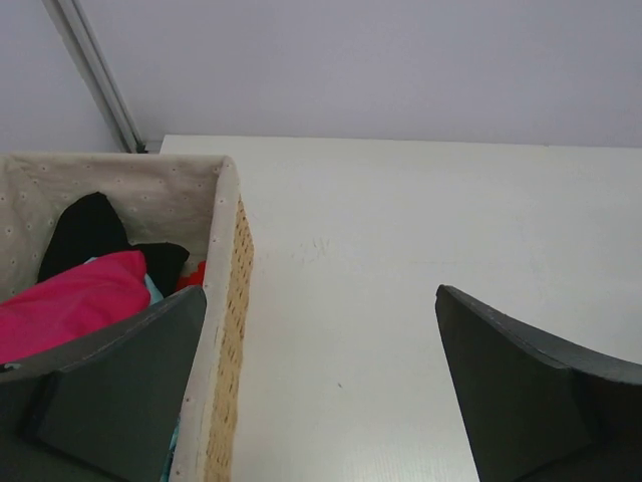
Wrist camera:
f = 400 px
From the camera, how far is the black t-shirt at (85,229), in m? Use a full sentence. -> Relative to the camera, the black t-shirt at (85,229) sits at a depth of 0.454 metres.
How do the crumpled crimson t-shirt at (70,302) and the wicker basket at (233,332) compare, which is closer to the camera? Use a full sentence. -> From the camera's viewpoint, the closer of the crumpled crimson t-shirt at (70,302) and the wicker basket at (233,332) is the crumpled crimson t-shirt.
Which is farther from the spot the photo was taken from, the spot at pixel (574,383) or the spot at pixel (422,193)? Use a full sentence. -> Between the spot at pixel (574,383) and the spot at pixel (422,193), the more distant from the lens is the spot at pixel (422,193).
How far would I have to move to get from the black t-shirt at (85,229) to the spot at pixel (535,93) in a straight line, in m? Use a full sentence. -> The actual distance between the black t-shirt at (85,229) and the spot at pixel (535,93) is close to 0.685 metres.
